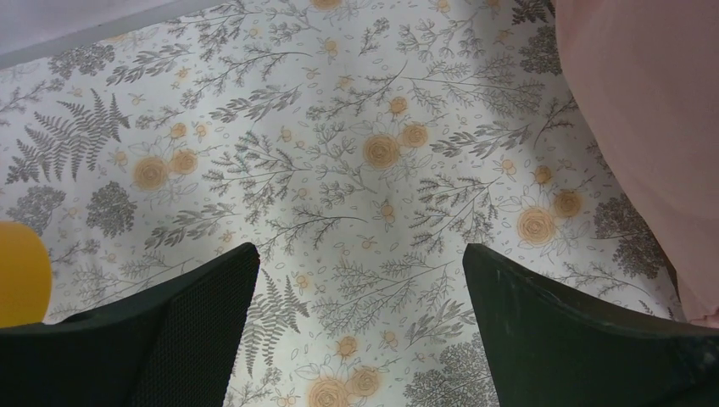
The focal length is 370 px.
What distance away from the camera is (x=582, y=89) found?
0.270m

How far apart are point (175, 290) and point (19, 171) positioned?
1.587 ft

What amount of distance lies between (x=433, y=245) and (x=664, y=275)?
0.778 feet

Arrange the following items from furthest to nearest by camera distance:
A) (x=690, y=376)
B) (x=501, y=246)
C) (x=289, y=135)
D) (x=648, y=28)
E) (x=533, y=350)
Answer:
(x=289, y=135) > (x=501, y=246) > (x=648, y=28) > (x=533, y=350) > (x=690, y=376)

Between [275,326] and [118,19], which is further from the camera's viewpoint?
[118,19]

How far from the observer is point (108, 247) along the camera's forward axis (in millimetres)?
405

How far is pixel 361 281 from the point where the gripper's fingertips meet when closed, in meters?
0.245

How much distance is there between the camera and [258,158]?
1.346 feet

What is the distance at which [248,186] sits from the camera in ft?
1.334

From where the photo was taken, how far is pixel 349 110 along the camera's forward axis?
1.354 ft

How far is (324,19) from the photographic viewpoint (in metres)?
0.429

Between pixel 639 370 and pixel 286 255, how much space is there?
0.361m

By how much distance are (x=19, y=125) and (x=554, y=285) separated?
578 mm

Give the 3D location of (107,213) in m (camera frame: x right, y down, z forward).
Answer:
(-0.289, 0.006, 0.410)

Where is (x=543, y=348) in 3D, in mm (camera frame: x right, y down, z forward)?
(43, 33, 87)

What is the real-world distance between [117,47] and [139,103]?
80 mm

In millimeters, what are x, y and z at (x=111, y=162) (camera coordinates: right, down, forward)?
(-290, -52, 418)

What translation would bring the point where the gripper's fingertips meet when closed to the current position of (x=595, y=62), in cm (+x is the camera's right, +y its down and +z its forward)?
(15.5, -11.5, 9.1)

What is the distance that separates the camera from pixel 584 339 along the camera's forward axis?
7.1cm

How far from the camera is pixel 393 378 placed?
37.2 centimetres

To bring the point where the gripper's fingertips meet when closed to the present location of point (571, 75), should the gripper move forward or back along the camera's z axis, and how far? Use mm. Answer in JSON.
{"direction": "forward", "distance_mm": 129}

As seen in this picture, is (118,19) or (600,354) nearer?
(600,354)

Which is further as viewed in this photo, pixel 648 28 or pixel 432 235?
pixel 432 235

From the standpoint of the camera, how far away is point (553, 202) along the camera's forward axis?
388 mm

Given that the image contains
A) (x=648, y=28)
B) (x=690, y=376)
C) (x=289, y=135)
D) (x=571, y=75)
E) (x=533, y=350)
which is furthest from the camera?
(x=289, y=135)

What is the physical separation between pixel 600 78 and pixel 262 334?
1.221 feet

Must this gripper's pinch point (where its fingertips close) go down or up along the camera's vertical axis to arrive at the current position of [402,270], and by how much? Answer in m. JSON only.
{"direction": "down", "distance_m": 0.047}
